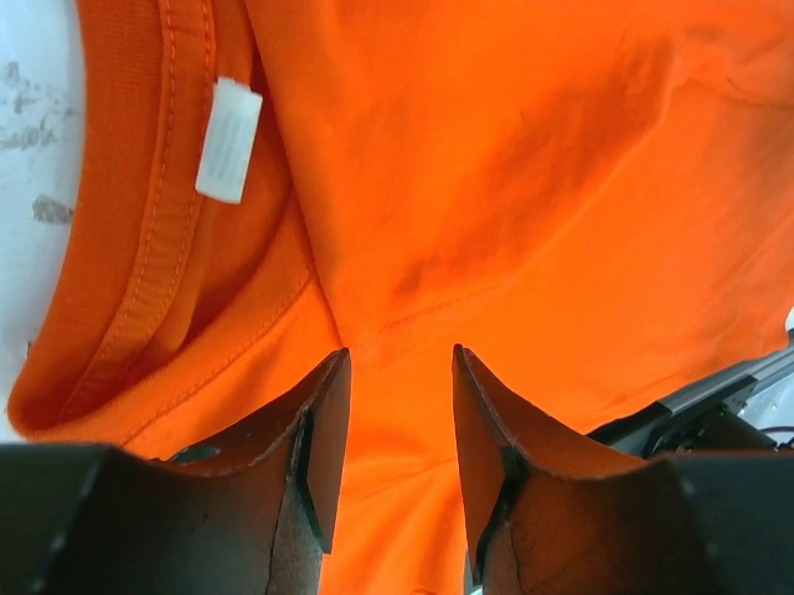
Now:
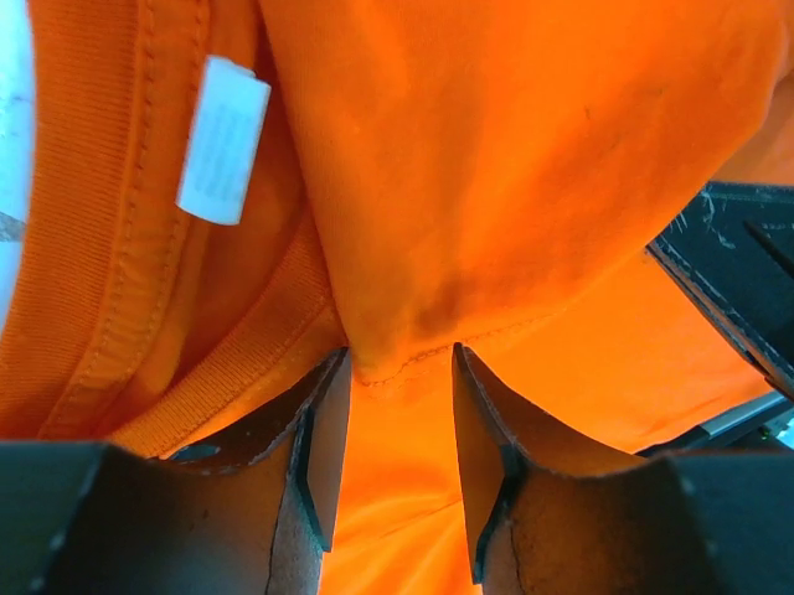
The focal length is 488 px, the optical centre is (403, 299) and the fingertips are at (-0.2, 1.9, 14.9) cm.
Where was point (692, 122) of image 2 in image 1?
[609, 123]
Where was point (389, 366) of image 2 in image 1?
[366, 332]
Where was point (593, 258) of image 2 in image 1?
[532, 235]
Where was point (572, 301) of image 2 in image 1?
[518, 273]
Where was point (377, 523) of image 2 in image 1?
[362, 484]
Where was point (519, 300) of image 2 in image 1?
[473, 273]
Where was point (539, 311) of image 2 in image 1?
[491, 283]
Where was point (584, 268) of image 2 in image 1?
[526, 244]
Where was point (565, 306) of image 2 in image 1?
[512, 278]
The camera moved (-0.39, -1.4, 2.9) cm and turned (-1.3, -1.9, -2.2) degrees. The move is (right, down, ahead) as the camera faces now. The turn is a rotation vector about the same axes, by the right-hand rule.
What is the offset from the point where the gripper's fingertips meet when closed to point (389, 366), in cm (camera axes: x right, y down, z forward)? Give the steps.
In image 1: (366, 332)
Lens distortion: small
Without the rotation = (366, 332) rotated by (1.3, 1.9, 2.2) degrees = (381, 320)
Shift in y = 320 − 366 = -46 px
Pixels from centre = 320 − 299 = 21 px
Depth = (focal length × move down − pixels from centre × move ahead) ÷ shift = (488 × (-1.4) − 21 × 2.9) ÷ (-46) = (-683.2 − 60.9) ÷ (-46) = -744.1 ÷ (-46) = 16.2 cm
Right of the camera = (x − centre x) × depth ÷ focal length = (389 − 403) × 16.2 ÷ 488 = -0.5 cm
Down from the camera = (y − centre y) × depth ÷ focal length = (366 − 299) × 16.2 ÷ 488 = 2.2 cm
Offset = (right, down, depth) − fingertips = (-0.5, 2.2, 16.2) − (-0.2, 1.9, 14.9) = (-0.3, 0.3, 1.3) cm
Between the fingers? maybe
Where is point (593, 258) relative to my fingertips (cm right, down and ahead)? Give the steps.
In image 1: (532, 235)
Lens distortion: small
Without the rotation = (532, 235) rotated by (1.3, 1.9, 2.2) degrees = (553, 228)
Shift in x = 553 − 593 = -40 px
Pixels from centre = 553 − 403 = 150 px
Depth = (focal length × move right − pixels from centre × move ahead) ÷ shift = (488 × (-0.39) − 150 × 2.9) ÷ (-40) = (-190.32 − 435) ÷ (-40) = -625.32 ÷ (-40) = 15.6 cm
Right of the camera = (x − centre x) × depth ÷ focal length = (593 − 403) × 15.6 ÷ 488 = 6.1 cm
Down from the camera = (y − centre y) × depth ÷ focal length = (258 − 299) × 15.6 ÷ 488 = -1.3 cm
Offset = (right, down, depth) − fingertips = (6.1, -1.3, 15.6) − (-0.2, 1.9, 14.9) = (6.3, -3.2, 0.7) cm
Between the fingers? no
